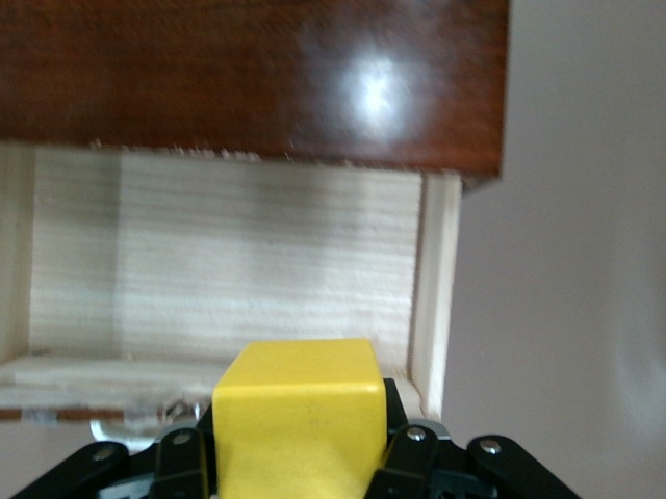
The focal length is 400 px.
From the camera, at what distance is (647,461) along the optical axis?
440 mm

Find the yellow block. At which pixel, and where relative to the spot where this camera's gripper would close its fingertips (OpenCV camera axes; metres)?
[296,412], offset (-0.001, -0.012, -0.045)

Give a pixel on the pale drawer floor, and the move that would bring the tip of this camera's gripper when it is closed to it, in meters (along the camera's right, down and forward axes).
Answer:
(219,261), offset (-0.079, -0.052, 0.147)

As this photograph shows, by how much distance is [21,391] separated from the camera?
267 millimetres

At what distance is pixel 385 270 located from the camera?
31.5 centimetres

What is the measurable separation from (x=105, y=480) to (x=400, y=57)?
231 mm

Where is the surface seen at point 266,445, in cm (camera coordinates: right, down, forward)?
(-2.0, 5.8, 11.9)

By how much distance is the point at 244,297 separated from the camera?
0.312 metres

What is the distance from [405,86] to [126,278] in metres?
0.244

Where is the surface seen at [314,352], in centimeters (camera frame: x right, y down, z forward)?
(-0.8, 3.7, 14.8)

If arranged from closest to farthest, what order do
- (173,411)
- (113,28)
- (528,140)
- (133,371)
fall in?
1. (113,28)
2. (173,411)
3. (133,371)
4. (528,140)

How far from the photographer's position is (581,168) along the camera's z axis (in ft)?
1.383

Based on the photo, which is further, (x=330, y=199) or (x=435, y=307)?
(x=330, y=199)

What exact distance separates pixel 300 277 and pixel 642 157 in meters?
0.391

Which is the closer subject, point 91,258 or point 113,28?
point 113,28

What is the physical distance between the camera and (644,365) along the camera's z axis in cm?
43.5

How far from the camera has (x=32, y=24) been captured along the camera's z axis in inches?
8.72

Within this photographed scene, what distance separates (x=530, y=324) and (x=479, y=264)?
8.8 cm

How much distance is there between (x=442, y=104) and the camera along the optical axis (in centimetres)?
22.9
